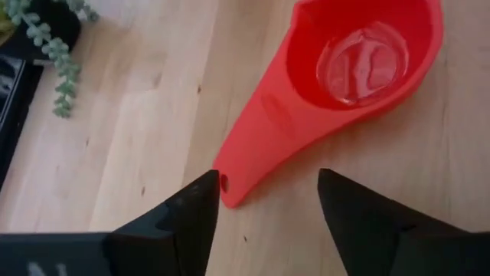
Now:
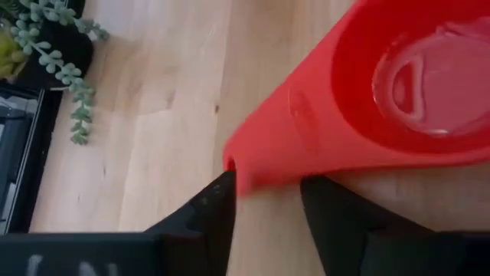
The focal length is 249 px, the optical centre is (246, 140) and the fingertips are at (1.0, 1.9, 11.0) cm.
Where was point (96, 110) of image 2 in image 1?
[81, 86]
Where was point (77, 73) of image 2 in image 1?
[65, 48]
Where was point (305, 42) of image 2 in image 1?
[276, 43]
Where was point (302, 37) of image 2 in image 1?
[273, 39]
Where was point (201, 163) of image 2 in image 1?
[181, 139]
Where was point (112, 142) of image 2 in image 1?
[96, 118]
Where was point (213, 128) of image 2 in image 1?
[194, 106]
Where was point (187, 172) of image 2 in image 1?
[168, 145]
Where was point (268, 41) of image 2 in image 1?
[247, 38]
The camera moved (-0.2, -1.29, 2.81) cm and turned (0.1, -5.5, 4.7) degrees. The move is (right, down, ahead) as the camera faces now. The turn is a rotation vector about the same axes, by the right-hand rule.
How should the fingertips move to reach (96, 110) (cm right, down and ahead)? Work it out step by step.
In image 1: (81, 86)
Lens distortion: small, but the shift is too small to rely on once the turn is undone
Depth: about 26.0 cm
Right of the camera: about -15.9 cm
Down from the camera: about -3.2 cm
Offset = (right, down, depth) - fingertips = (-15.9, -3.2, 26.0) - (1.0, 1.9, 11.0) = (-16.9, -5.1, 15.0) cm
Between the fingers? no
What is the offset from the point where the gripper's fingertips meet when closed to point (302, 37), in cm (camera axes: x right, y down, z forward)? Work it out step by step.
In image 1: (273, 39)
Lens distortion: small
Without the rotation = (273, 39) rotated by (-0.1, 5.5, -4.7) degrees = (289, 35)
Disparity in x = 289 - 302 = -13 px
Pixels from centre = 289 - 246 = 43 px
Depth = (focal length * move right - pixels from centre * move ahead) / disparity = (249 * (-0.2) - 43 * 2.81) / (-13) = (-49.8 - 120.83) / (-13) = -170.63 / (-13) = 13.1 cm
Right of the camera = (x - centre x) * depth / focal length = (302 - 246) * 13.1 / 249 = 2.9 cm
Down from the camera = (y - centre y) * depth / focal length = (37 - 140) * 13.1 / 249 = -5.4 cm
Offset = (right, down, depth) - fingertips = (2.9, -5.4, 13.1) - (1.0, 1.9, 11.0) = (1.9, -7.3, 2.1) cm
Between the fingers? no
